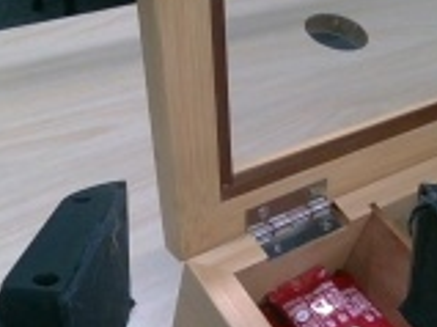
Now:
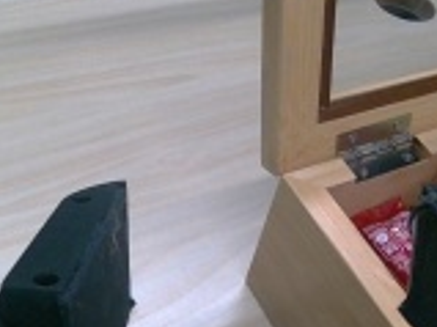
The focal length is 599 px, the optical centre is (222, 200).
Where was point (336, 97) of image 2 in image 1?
[240, 170]
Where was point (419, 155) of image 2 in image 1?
[338, 221]
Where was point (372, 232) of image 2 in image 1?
[292, 309]
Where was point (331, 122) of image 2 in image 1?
[235, 198]
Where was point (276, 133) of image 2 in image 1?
[174, 216]
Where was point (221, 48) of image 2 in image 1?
[143, 92]
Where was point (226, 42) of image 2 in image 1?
hidden
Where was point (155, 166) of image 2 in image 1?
hidden
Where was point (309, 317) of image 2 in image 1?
out of view
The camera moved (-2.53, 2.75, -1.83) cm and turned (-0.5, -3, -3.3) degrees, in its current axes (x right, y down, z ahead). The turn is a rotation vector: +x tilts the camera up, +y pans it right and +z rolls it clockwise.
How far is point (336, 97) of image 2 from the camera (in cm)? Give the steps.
Same point in image 1: (240, 170)
Lens distortion: small
With the camera's turn undone = (240, 170) rotated by (0.5, 3, 3.3) degrees = (273, 167)
Parallax in y = 167 − 97 = 70 px
Pixels from centre = 167 − 200 = -33 px
Depth = (focal length × move down − pixels from centre × move ahead) / parallax = (599 × 2.75 − (-33) × (-1.83)) / 70 = (1647.25 − 60.39) / 70 = 1586.86 / 70 = 22.7 cm
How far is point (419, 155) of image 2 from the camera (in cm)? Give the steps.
Same point in image 1: (338, 221)
Lens distortion: small
With the camera's turn undone = (338, 221) rotated by (0.5, 3, 3.3) degrees = (370, 224)
Parallax in y = 224 − 155 = 69 px
Pixels from centre = 224 − 200 = 24 px
Depth = (focal length × move down − pixels from centre × move ahead) / parallax = (599 × 2.75 − 24 × (-1.83)) / 69 = (1647.25 − (-43.92)) / 69 = 1691.17 / 69 = 24.5 cm
